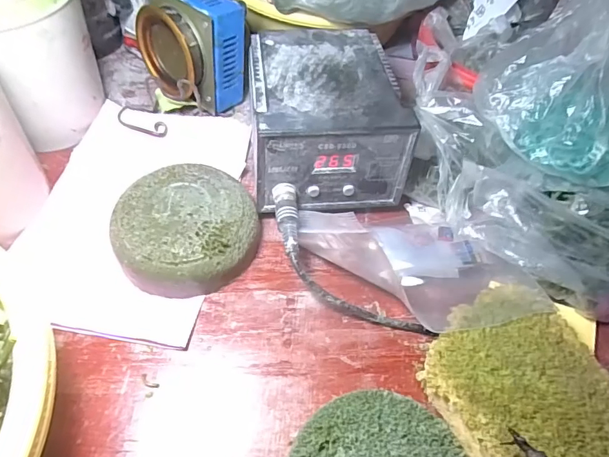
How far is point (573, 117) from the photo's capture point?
31.4 cm

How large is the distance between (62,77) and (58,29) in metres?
0.039

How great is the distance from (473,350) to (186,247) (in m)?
0.197

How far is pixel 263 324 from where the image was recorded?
0.313 metres

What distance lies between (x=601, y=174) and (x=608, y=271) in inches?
2.74

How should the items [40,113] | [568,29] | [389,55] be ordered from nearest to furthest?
1. [568,29]
2. [40,113]
3. [389,55]

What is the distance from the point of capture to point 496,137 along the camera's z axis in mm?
347

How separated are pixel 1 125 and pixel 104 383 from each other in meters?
0.174

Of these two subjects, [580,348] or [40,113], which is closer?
[580,348]

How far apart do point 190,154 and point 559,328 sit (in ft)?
1.068

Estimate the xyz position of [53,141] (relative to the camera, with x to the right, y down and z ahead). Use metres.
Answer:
(-0.214, -0.074, 0.374)

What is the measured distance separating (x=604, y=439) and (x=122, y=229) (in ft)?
1.039

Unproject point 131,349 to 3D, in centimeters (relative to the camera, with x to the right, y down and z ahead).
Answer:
(-11.6, 8.1, 29.7)

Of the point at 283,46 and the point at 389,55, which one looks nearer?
the point at 283,46

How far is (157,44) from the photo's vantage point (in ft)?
1.319

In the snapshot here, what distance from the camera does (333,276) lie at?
1.113 feet

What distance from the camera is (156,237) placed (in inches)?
12.04

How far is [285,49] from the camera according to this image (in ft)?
1.173

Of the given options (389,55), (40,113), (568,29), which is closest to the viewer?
(568,29)

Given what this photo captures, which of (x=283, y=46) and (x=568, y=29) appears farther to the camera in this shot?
(x=283, y=46)

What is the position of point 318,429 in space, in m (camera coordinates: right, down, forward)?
(0.008, 0.117, 0.258)

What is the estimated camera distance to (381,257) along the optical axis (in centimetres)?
33.2

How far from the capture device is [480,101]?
0.336 metres
